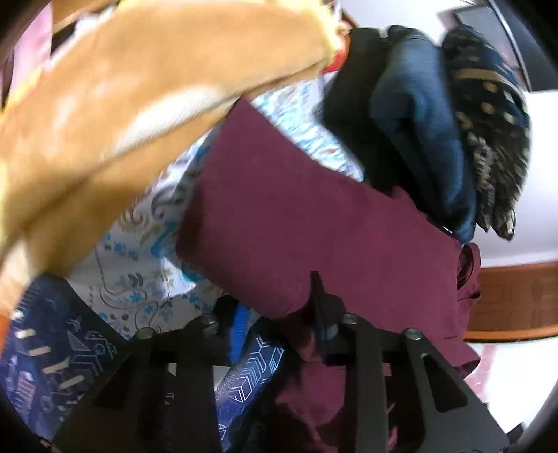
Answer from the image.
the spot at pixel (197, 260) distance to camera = 8.1 centimeters.
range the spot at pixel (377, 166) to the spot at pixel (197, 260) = 18.4 centimeters.
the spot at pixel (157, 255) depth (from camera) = 8.2 centimeters.
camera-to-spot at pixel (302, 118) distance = 12.7 centimeters.
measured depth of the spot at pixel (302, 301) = 9.7 centimeters.
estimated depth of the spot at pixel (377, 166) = 19.0 centimeters.
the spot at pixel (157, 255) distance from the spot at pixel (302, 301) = 7.0 centimeters.
